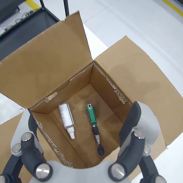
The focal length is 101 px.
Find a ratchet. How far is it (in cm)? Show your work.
Pixel: (95, 128)
Edges: (89, 103), (102, 155)
Span in pixels = sqrt((102 - 89)^2 + (155 - 103)^2) = 54 px
True span: about 19.4 cm
Depth = focal length * true span / span in pixels = 101 * 19.4 / 54 = 36.3 cm
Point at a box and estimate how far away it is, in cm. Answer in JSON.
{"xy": [55, 57], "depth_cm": 22.5}
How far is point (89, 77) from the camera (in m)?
0.376
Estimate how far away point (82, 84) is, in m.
0.380
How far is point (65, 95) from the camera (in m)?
0.353
